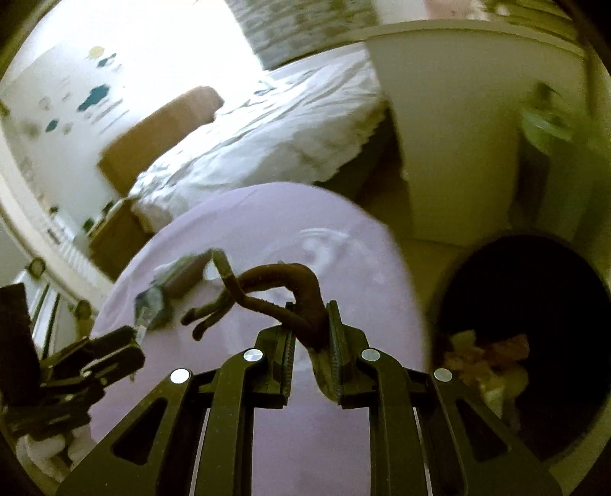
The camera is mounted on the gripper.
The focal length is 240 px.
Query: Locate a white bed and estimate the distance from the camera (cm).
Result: (275, 126), 82.2 centimeters
